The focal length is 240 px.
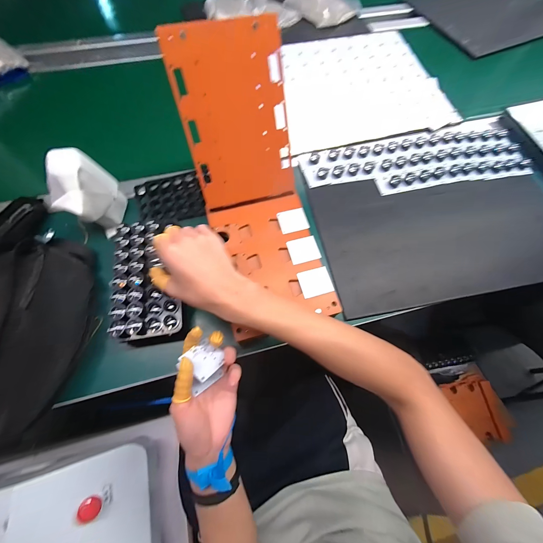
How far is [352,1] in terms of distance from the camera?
719 millimetres

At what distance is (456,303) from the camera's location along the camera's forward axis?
0.97 meters

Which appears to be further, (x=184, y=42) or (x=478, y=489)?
(x=184, y=42)

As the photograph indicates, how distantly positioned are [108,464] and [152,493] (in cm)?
9.9

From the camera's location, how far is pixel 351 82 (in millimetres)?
606

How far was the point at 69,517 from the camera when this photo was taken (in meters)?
0.34

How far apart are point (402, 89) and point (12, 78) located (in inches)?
37.82

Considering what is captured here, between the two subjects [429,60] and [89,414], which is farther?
[429,60]

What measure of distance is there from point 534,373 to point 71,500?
159.2 cm

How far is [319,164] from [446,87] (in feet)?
2.28

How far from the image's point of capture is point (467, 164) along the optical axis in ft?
1.65

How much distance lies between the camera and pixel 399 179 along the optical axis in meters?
0.49

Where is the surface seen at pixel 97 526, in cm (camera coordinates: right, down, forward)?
(-26.0, 38.1, 36.2)

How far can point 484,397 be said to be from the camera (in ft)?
2.57

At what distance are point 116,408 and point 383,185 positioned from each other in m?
0.77

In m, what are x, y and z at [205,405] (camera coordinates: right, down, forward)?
(-0.084, 0.169, 0.306)

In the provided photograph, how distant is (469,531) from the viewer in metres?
0.21

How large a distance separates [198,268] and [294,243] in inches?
7.37

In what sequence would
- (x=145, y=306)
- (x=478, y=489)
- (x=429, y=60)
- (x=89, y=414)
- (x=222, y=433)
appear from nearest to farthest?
(x=478, y=489) < (x=222, y=433) < (x=145, y=306) < (x=89, y=414) < (x=429, y=60)

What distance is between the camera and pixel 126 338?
1.140ft

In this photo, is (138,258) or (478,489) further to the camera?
(138,258)

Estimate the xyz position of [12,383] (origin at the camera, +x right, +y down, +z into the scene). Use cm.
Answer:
(-36.2, 15.7, 33.8)

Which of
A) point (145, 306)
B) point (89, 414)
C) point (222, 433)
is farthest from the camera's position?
point (89, 414)
